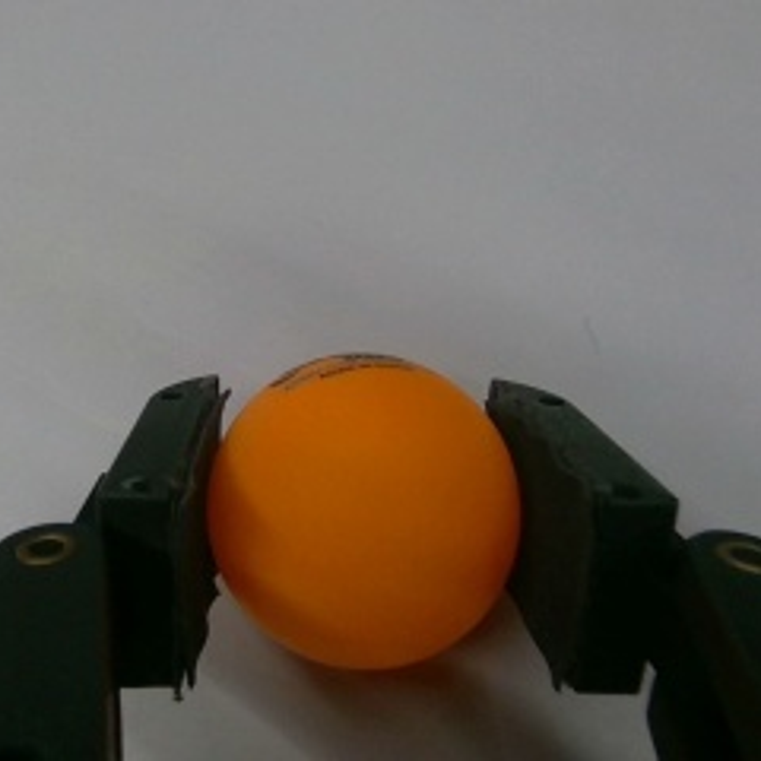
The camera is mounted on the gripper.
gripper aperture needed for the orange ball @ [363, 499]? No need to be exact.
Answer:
Approximately 3 cm
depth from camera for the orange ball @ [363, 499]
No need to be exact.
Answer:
Approximately 7 cm
